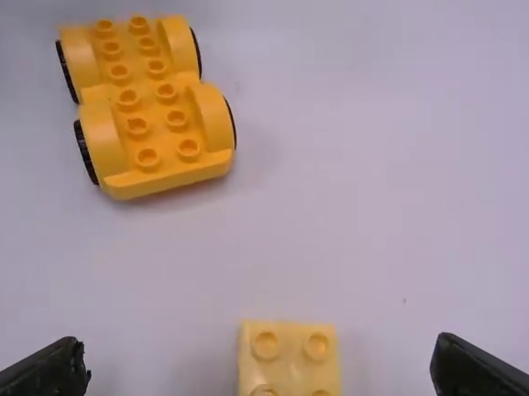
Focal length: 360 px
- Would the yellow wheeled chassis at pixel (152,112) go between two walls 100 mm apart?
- Yes.
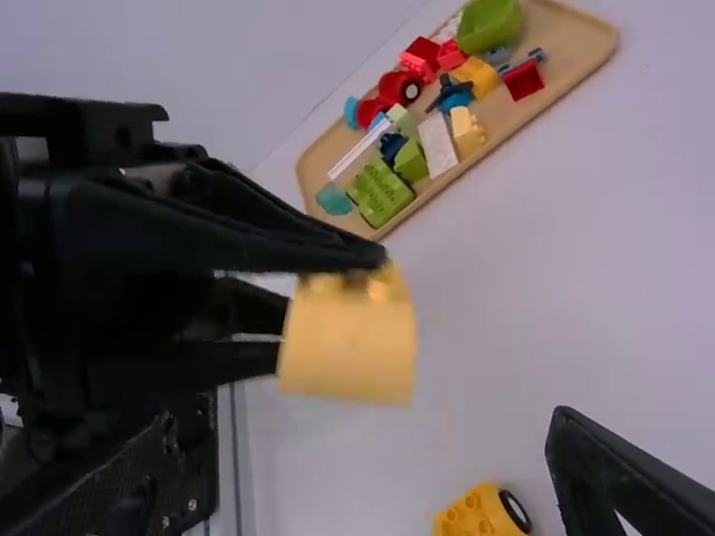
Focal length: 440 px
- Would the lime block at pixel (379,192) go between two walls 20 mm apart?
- No.
